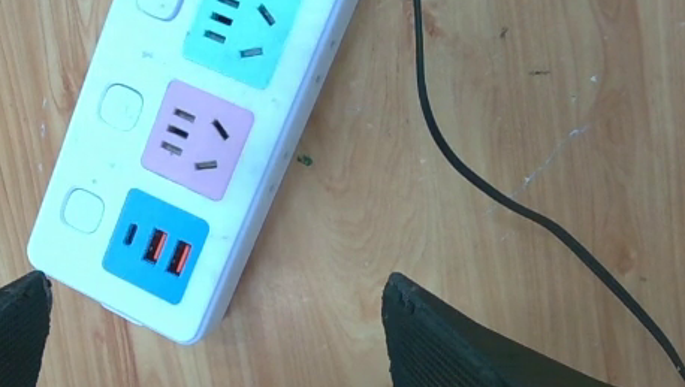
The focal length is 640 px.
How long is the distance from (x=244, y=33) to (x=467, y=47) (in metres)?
0.080

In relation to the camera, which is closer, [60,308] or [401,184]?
[401,184]

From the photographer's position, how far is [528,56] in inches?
9.32

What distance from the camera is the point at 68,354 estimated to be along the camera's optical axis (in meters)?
0.270

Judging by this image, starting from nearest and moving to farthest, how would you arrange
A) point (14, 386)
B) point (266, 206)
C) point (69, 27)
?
point (14, 386), point (266, 206), point (69, 27)

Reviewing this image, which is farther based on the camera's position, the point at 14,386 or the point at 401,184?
the point at 401,184

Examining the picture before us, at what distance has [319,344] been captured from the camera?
0.839 feet

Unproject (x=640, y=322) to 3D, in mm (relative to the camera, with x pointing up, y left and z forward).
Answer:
(-45, -102, 241)

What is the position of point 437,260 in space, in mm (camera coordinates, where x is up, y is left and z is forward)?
(-25, -34, 247)

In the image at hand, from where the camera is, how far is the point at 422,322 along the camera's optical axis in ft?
0.389

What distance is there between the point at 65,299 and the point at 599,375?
0.214 meters

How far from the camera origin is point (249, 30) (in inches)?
8.50

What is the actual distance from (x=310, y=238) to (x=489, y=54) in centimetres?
9.3

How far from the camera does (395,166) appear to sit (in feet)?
0.806

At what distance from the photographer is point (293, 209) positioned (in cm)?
25.2

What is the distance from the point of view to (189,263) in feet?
0.742

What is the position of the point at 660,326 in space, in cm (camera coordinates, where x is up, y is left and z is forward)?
(-4.6, -10.8, 24.1)

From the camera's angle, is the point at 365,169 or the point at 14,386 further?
the point at 365,169

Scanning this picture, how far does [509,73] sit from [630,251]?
74 millimetres

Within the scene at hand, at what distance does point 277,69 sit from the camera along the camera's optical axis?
0.216 meters

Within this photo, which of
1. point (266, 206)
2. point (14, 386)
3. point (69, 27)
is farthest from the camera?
point (69, 27)

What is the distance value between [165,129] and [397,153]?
86mm

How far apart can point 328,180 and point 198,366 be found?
0.315 feet
